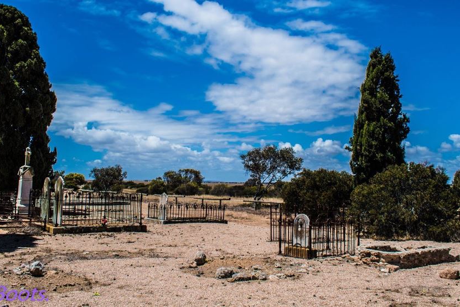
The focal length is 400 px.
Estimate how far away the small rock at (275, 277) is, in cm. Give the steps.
Opposite edges: (267, 279), (285, 276)
Actual size ≈ 37.9 cm
Size in pixels = √((285 − 267)² + (279 − 276)²) = 18 px
Depth = focal length × actual size / size in pixels = 400 × 37.9 / 18 = 842.2 cm
